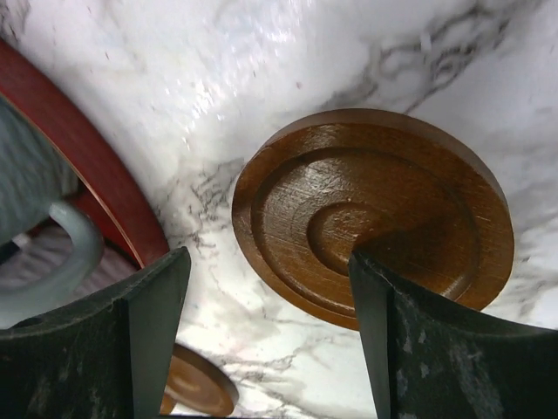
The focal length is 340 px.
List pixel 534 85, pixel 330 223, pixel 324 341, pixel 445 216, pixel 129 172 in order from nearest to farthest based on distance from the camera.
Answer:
1. pixel 534 85
2. pixel 445 216
3. pixel 330 223
4. pixel 129 172
5. pixel 324 341

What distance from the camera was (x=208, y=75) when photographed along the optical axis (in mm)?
127

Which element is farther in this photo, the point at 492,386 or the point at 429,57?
the point at 429,57

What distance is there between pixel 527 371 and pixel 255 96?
11.1cm

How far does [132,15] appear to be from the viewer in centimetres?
12.4

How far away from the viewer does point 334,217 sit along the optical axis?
13.3 cm

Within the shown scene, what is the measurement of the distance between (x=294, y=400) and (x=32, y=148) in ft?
0.818

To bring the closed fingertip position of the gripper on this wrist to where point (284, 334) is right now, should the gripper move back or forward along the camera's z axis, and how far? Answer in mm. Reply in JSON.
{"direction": "forward", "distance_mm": 69}

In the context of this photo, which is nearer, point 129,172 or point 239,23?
point 239,23

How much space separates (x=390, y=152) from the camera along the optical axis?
108mm

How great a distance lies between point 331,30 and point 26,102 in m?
0.126

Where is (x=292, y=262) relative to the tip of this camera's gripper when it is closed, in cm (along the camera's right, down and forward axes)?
(1.1, 0.3, 0.7)

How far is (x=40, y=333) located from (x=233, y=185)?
10.4 cm

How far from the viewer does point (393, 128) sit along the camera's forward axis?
0.336 feet

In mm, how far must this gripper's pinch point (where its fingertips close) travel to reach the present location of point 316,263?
22

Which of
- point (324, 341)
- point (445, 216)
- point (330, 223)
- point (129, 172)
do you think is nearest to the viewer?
point (445, 216)

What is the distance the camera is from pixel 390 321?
9.3 cm

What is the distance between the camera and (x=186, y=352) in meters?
0.287

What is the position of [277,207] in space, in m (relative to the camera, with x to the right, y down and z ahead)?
(-0.002, -0.002, 0.139)

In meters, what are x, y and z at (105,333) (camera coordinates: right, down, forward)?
(-0.041, 0.028, 0.079)

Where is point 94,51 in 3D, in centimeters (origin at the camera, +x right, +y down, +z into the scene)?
(-7.7, -6.6, 13.9)

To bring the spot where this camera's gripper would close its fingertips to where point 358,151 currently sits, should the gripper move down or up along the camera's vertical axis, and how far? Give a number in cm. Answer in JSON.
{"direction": "up", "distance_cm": 3.9}

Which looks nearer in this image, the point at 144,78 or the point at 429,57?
the point at 429,57

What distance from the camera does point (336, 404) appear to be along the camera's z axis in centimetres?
25.2

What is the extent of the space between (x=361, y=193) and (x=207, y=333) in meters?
0.188

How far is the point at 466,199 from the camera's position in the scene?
0.107m

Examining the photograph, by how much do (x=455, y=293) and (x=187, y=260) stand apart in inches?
4.33
